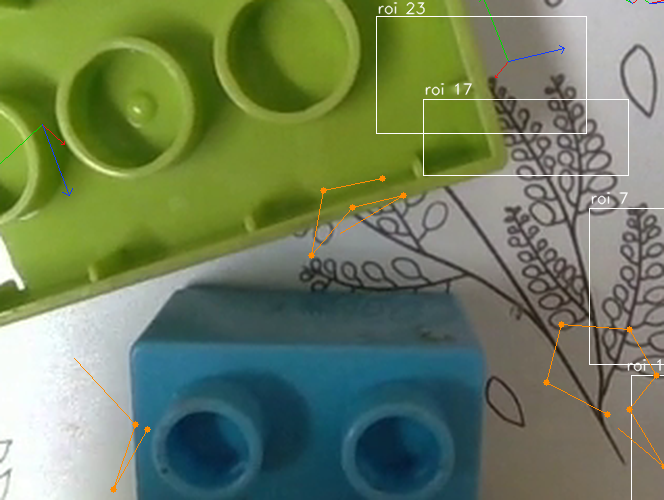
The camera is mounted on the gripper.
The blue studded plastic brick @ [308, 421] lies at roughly 2.9 inches from the camera.
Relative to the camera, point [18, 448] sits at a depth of 3.8 inches.
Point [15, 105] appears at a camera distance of 3.1 inches.
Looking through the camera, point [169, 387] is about 2.9 inches away.
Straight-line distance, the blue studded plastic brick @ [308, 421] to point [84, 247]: 1.2 inches.
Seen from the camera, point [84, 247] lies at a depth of 3.2 inches.
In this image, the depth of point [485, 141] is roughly 2.9 inches.
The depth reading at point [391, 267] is 3.5 inches.
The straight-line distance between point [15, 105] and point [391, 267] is 1.7 inches.
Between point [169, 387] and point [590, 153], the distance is 1.9 inches.
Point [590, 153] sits 3.4 inches from the camera.
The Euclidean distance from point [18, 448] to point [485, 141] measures 2.6 inches.
